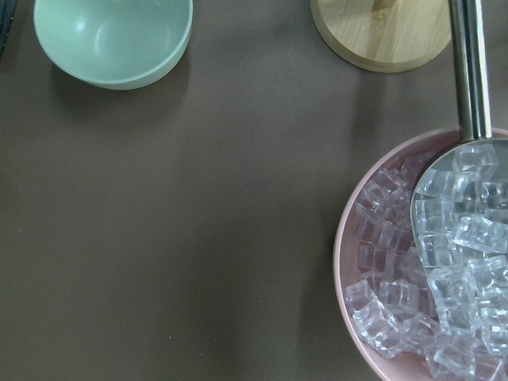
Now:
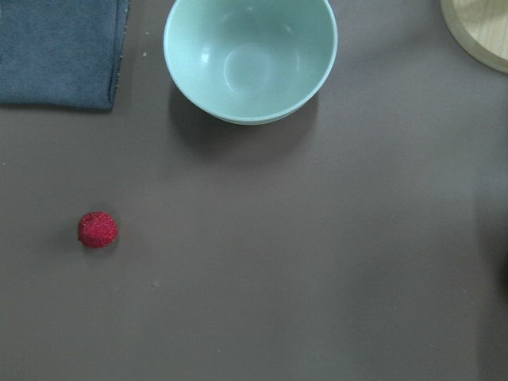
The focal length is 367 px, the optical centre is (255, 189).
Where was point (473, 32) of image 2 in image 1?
[332, 27]
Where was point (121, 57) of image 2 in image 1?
[11, 19]
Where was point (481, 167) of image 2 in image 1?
[326, 149]
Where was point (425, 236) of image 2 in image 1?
[270, 205]
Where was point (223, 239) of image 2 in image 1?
[87, 194]
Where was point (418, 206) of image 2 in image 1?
[267, 179]
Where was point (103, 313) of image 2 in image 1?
out of view
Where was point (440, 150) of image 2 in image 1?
[293, 130]
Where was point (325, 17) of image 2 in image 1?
out of view
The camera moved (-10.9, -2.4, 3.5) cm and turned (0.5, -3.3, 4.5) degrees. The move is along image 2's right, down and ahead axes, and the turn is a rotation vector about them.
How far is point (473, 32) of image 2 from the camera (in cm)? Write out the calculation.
Same point in image 1: (332, 27)
Lens distortion: small
Without the rotation = (332, 27) rotated by (-0.5, 3.3, -4.5) degrees = (341, 22)
Shift in x = 341 − 473 = -132 px
Pixels from centre = 341 − 255 = 86 px
Depth = (focal length × move right − pixels from centre × move ahead) ÷ shift = (367 × (-10.9) − 86 × 3.5) ÷ (-132) = (-4000.3 − 301) ÷ (-132) = -4301.3 ÷ (-132) = 32.6 cm
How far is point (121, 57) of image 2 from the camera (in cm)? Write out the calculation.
Same point in image 1: (11, 19)
Lens distortion: small
Without the rotation = (11, 19) rotated by (-0.5, 3.3, -4.5) degrees = (29, 47)
Shift in x = 29 − 121 = -92 px
Pixels from centre = 29 − 255 = -226 px
Depth = (focal length × move right − pixels from centre × move ahead) ÷ shift = (367 × (-10.9) − (-226) × 3.5) ÷ (-92) = (-4000.3 − (-791)) ÷ (-92) = -3209.3 ÷ (-92) = 34.9 cm
